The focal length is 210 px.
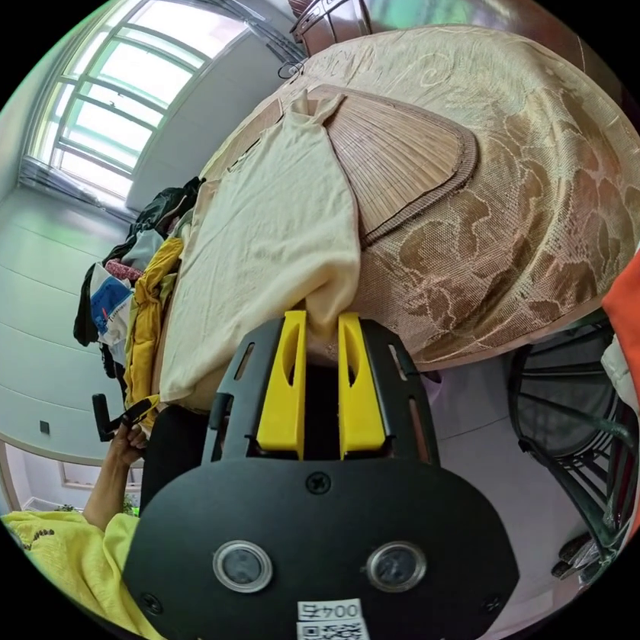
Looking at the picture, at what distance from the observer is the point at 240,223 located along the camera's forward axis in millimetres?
368

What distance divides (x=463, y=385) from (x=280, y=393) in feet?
1.968

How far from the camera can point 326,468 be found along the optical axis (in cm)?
4.7

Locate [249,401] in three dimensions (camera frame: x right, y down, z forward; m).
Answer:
(-0.025, 0.029, 0.070)

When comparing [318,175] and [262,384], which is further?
[318,175]

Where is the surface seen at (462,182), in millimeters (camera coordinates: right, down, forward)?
(109, -105, 121)

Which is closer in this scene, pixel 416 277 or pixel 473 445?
pixel 416 277

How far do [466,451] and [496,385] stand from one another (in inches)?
7.58

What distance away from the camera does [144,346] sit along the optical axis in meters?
0.571

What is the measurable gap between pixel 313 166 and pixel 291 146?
16.5cm

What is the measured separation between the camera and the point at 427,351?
0.200m

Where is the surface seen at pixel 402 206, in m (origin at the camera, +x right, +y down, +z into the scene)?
(0.067, -0.093, 0.153)

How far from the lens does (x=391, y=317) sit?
0.177 metres

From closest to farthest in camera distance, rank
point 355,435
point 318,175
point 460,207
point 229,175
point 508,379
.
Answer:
point 355,435, point 460,207, point 318,175, point 508,379, point 229,175

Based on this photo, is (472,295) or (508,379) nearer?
(472,295)

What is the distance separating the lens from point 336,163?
221 mm

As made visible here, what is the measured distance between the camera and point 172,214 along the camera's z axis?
84.4cm

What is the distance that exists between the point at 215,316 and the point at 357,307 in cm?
24.5

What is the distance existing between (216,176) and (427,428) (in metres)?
1.102

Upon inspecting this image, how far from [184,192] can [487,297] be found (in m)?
1.333

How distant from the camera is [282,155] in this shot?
359 millimetres

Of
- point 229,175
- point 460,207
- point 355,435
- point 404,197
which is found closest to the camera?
point 355,435

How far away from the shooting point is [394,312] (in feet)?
0.565
